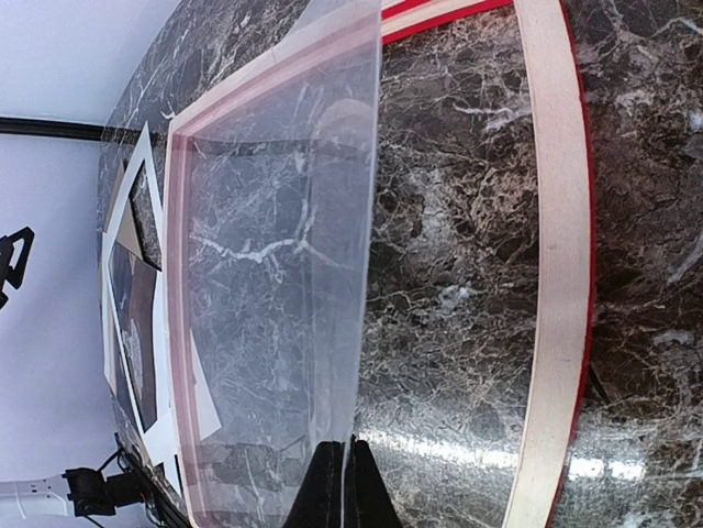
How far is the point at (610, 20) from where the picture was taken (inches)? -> Approx. 3.7 inches
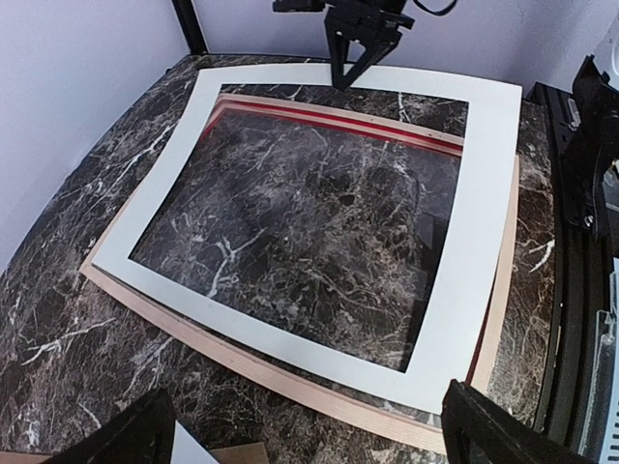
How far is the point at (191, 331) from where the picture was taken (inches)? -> Approx. 11.0 inches
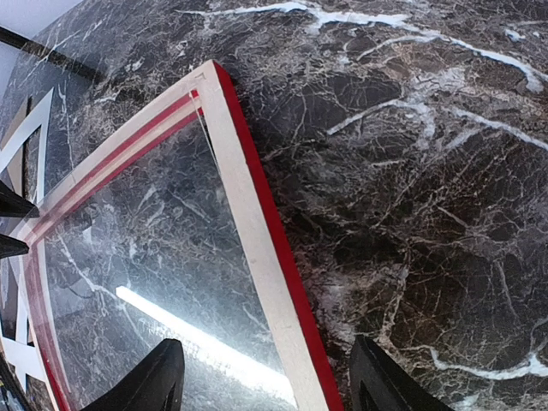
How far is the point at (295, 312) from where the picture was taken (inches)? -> Approx. 5.0 inches
